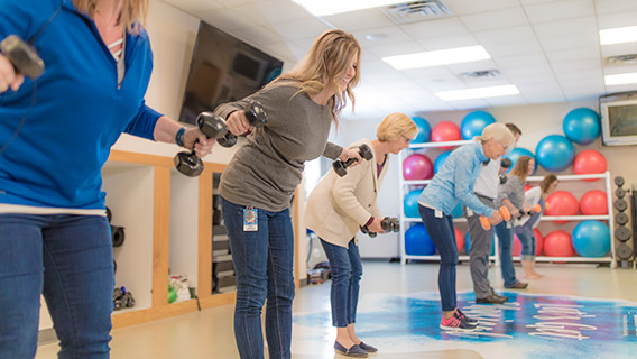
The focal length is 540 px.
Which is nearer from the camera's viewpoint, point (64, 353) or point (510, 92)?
point (64, 353)

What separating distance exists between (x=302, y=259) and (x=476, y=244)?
2684 mm

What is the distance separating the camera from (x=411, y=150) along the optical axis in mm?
10461

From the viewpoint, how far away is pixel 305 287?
666 centimetres

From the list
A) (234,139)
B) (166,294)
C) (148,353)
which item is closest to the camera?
(234,139)

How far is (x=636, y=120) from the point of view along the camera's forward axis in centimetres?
884

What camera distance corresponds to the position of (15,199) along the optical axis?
1058 mm

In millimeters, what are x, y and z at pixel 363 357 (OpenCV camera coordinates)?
(252, 984, 2985)

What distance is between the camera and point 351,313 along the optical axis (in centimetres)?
314

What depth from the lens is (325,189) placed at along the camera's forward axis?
3.05m

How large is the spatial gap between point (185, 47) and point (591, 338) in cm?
426

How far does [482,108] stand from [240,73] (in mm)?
5900

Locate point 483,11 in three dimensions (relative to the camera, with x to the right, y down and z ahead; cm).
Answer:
(166, -168, 539)

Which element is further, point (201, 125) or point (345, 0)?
point (345, 0)

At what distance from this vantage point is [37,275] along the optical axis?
1075 mm

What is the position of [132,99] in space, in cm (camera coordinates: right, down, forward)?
(-42, -18, 123)

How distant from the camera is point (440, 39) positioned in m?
6.26

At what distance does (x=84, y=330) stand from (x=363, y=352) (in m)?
2.10

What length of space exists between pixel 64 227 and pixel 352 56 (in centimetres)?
133

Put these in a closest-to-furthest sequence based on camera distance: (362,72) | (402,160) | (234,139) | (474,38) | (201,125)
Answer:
(201,125) < (234,139) < (474,38) < (362,72) < (402,160)

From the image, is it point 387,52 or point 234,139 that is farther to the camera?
point 387,52

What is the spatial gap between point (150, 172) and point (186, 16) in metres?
1.69

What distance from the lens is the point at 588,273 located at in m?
7.58
